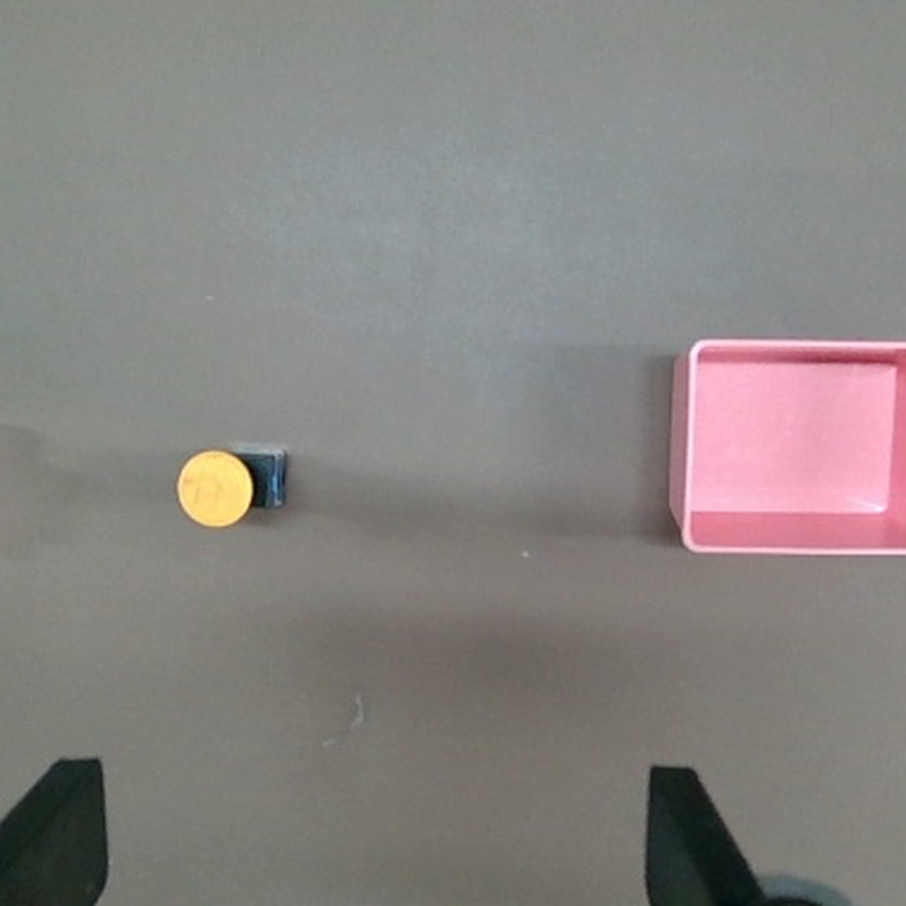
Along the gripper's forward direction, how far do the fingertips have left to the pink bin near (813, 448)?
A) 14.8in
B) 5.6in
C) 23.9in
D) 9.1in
A
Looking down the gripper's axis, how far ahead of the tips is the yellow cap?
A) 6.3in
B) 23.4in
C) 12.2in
C
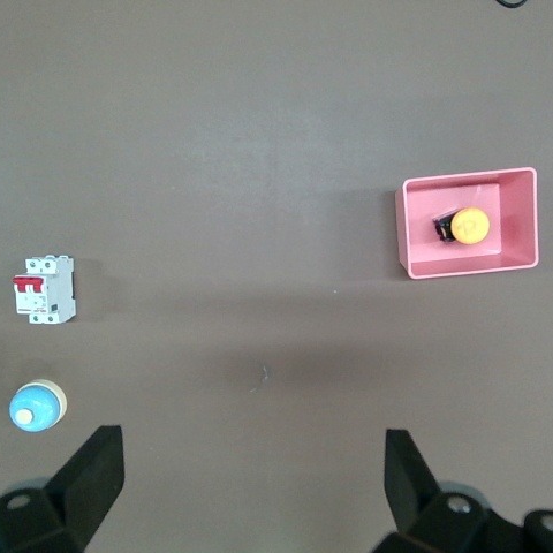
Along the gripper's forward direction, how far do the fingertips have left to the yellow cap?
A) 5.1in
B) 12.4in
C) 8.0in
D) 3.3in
B
